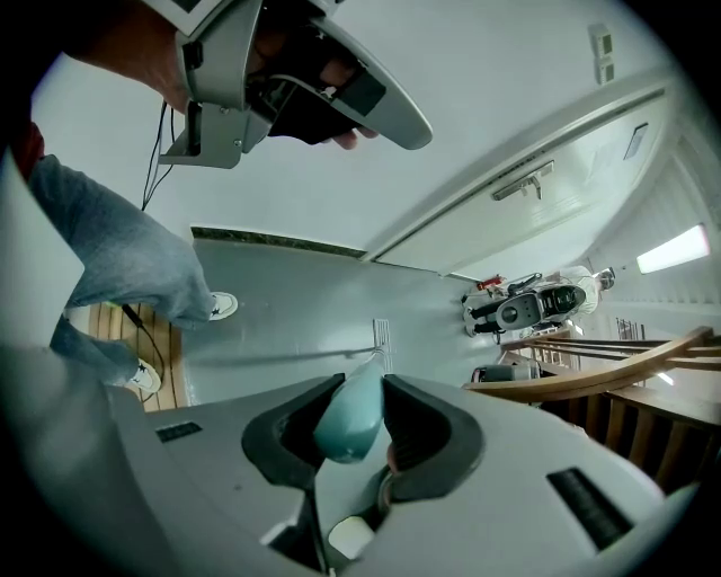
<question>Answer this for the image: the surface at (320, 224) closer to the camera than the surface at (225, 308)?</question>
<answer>nope</answer>
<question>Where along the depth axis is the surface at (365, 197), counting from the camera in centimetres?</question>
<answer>The photo places the surface at (365, 197) at a depth of 80.4 cm.</answer>
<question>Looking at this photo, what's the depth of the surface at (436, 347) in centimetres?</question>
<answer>The distance between the lens and the surface at (436, 347) is 147.3 cm.</answer>
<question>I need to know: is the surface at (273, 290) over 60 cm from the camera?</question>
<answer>yep</answer>
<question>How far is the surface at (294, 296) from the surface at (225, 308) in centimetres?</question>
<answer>From the surface at (294, 296) to the surface at (225, 308) it is 37.1 cm.</answer>
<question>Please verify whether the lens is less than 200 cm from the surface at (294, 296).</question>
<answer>yep</answer>
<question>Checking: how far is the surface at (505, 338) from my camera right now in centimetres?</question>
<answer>Seen from the camera, the surface at (505, 338) lies at a depth of 253.4 cm.</answer>
